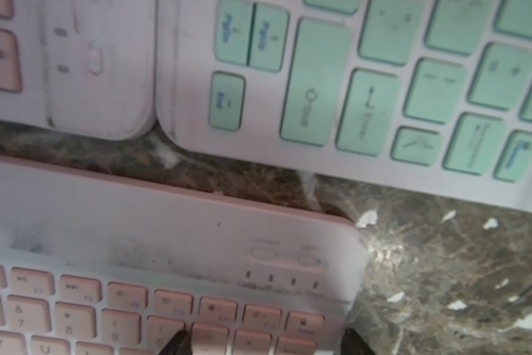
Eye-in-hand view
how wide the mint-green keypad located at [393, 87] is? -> 1.5 centimeters
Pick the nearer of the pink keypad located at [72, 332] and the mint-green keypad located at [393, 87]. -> the mint-green keypad
